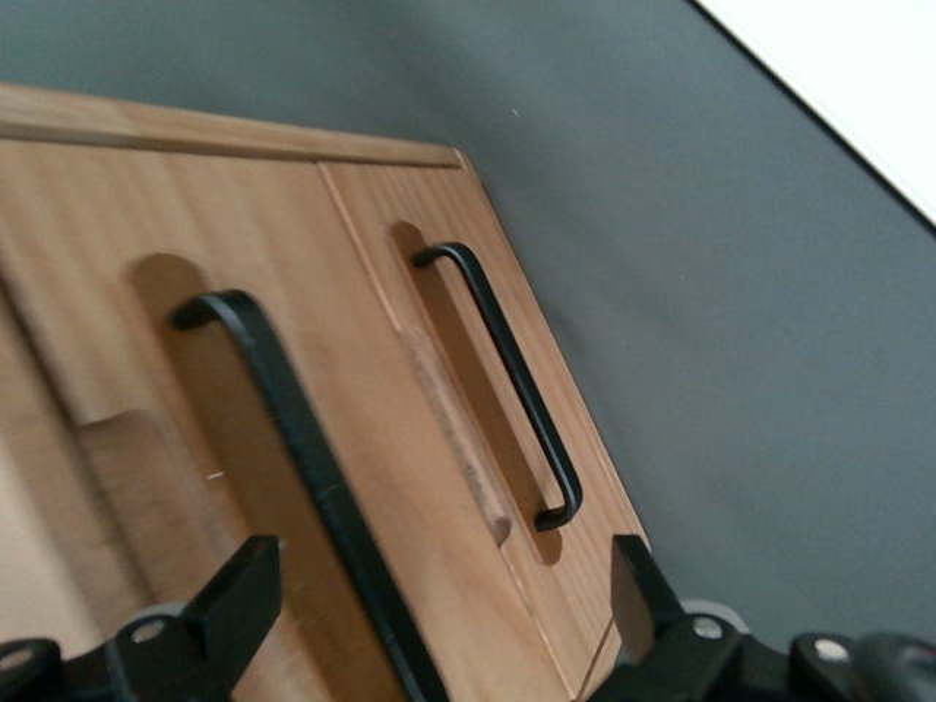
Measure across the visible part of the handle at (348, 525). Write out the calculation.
Actual size ~ 13.2 cm
Endpoints: (203, 295), (429, 653)
Size in pixels = sqrt((429 - 203)**2 + (653 - 295)**2) = 423 px
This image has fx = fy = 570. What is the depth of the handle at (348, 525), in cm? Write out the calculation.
Depth = focal length * actual size / size in pixels = 570 * 13.2 / 423 = 17.8 cm
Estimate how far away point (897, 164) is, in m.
0.30
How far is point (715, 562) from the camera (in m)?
0.41
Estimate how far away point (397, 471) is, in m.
0.24
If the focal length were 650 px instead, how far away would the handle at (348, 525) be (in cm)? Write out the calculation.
Depth = focal length * actual size / size in pixels = 650 * 13.2 / 423 = 20.3 cm
